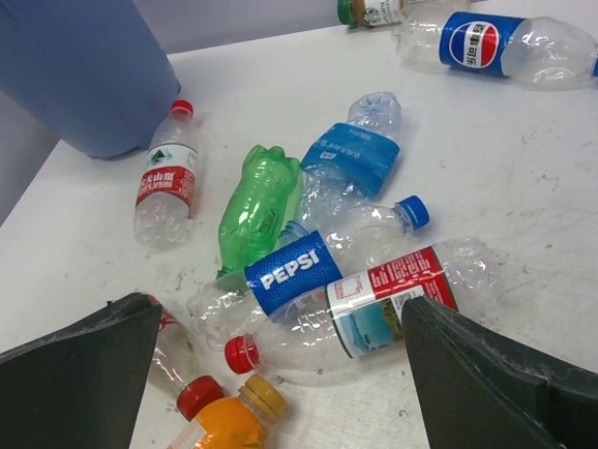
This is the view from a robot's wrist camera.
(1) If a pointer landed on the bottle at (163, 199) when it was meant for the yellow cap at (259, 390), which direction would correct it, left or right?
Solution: right
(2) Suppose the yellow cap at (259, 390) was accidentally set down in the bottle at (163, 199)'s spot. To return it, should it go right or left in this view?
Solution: right
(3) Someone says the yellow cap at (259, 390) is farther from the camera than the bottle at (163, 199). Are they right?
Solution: no
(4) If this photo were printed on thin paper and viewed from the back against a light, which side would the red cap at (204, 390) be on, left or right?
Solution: right
